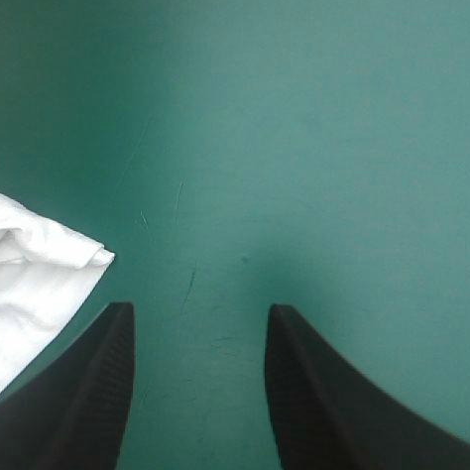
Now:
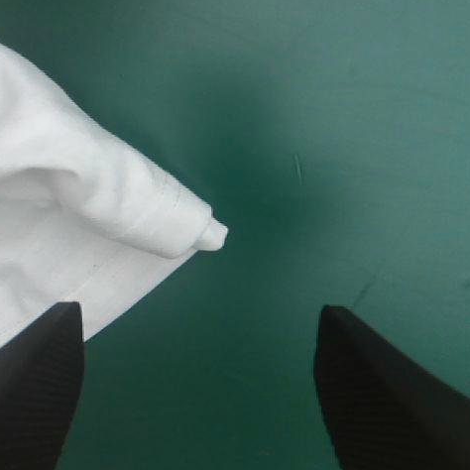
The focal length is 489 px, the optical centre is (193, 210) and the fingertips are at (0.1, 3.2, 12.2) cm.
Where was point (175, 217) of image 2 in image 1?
[79, 247]
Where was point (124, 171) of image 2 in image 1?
[47, 228]
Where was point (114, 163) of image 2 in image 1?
[42, 225]
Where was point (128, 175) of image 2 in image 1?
[50, 230]
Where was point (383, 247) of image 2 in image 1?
[196, 250]
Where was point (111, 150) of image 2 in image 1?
[41, 220]
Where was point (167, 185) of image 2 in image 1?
[72, 234]
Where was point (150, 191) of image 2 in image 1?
[63, 237]
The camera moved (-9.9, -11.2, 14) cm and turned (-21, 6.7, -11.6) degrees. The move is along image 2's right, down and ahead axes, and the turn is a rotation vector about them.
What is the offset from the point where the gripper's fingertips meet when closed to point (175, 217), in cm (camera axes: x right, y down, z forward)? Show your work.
Match in image 1: (79, 247)
Lens distortion: small
Without the rotation = (79, 247) rotated by (21, -6.7, 11.6) degrees = (23, 30)
Disparity in y = 30 − 217 = -187 px
Pixels from centre = 30 − 210 = -180 px
Depth = (focal length × move down − pixels from centre × move ahead) / disparity = (489 × (-11.2) − (-180) × 14) / (-187) = (-5476.8 − (-2520)) / (-187) = -2956.8 / (-187) = 15.8 cm
Right of the camera = (x − centre x) × depth / focal length = (175 − 193) × 15.8 / 489 = -0.6 cm
Down from the camera = (y − centre y) × depth / focal length = (217 − 210) × 15.8 / 489 = 0.2 cm
From the fingertips = (right, down, depth) − fingertips = (-0.6, 0.2, 15.8) − (0.1, 3.2, 12.2) = (-0.7, -3.0, 3.6) cm
If I closed now, would that point be between the fingertips? no
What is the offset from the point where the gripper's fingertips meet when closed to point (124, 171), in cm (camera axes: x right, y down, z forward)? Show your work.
Match in image 1: (47, 228)
Lens distortion: small
Without the rotation = (47, 228) rotated by (21, -6.7, 11.6) degrees = (-12, -1)
Disparity in y = -1 − 171 = -172 px
Pixels from centre = -1 − 210 = -211 px
Depth = (focal length × move down − pixels from centre × move ahead) / disparity = (489 × (-11.2) − (-211) × 14) / (-172) = (-5476.8 − (-2954)) / (-172) = -2522.8 / (-172) = 14.7 cm
Right of the camera = (x − centre x) × depth / focal length = (124 − 193) × 14.7 / 489 = -2.1 cm
Down from the camera = (y − centre y) × depth / focal length = (171 − 210) × 14.7 / 489 = -1.2 cm
From the fingertips = (right, down, depth) − fingertips = (-2.1, -1.2, 14.7) − (0.1, 3.2, 12.2) = (-2.2, -4.4, 2.5) cm
If I closed now, would that point be between the fingertips? no
